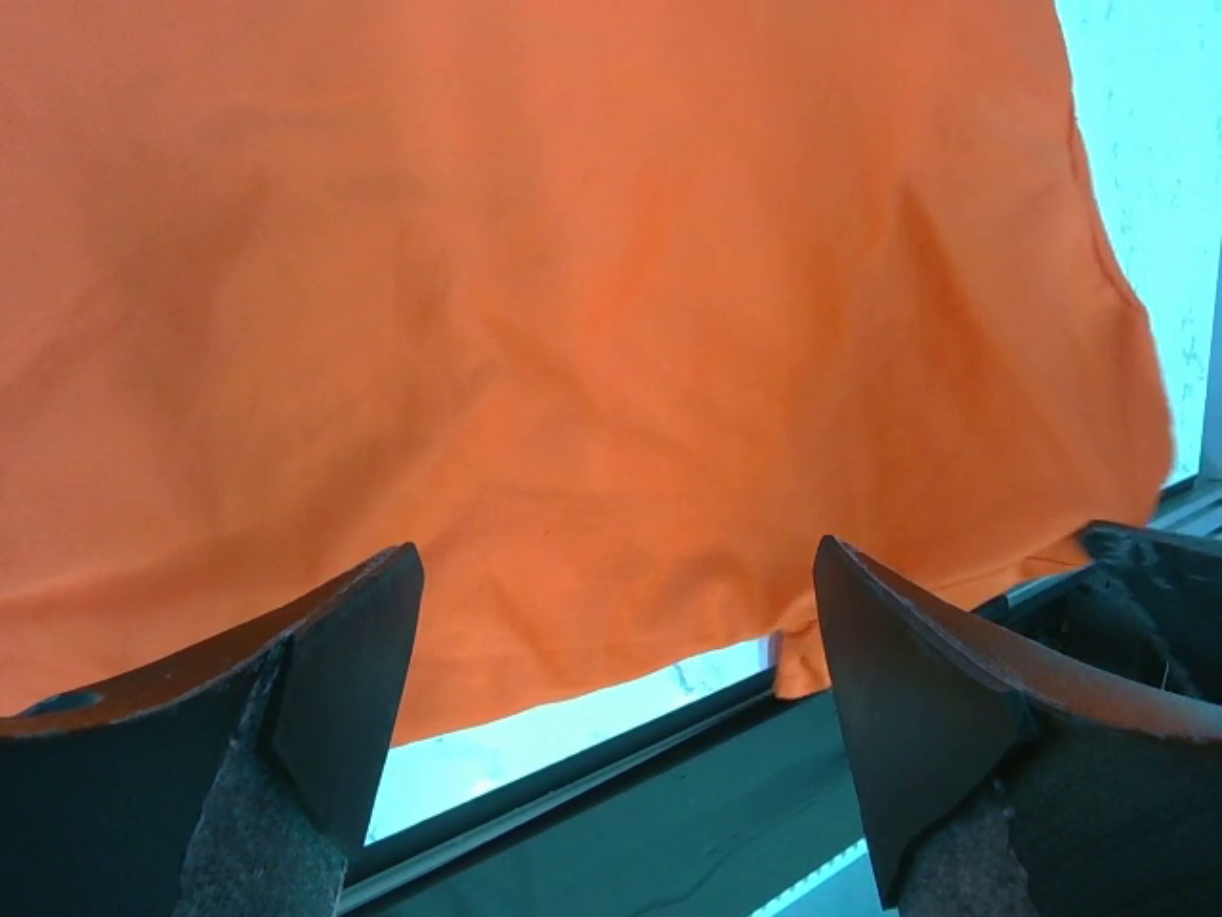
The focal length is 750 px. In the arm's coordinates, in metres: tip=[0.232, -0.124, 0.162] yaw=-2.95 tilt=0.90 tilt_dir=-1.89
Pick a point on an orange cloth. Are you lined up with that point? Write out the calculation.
Orange cloth: at (600, 300)
Going straight down, the gripper lands at: (402, 468)
Gap right in the picture ≈ 0.085 m
Gap up in the picture ≈ 0.064 m
Picture right, in the arm's axes = (cos(yaw), sin(yaw)) = (cos(-2.95), sin(-2.95)) = (-0.982, -0.190)
Picture up, in the arm's axes = (-sin(yaw), cos(yaw)) = (0.190, -0.982)
Move = gap right · picture right + gap up · picture up = 0.085 · (-0.982, -0.190) + 0.064 · (0.190, -0.982) = (-0.071, -0.079) m
Goal = tip + move = (0.232, -0.124) + (-0.071, -0.079) = (0.161, -0.203) m
Length of the move = √((-0.071)² + (-0.079)²) = 0.106 m
Lined up (within 0.02 m)? 0.106 ≥ 0.02, so no
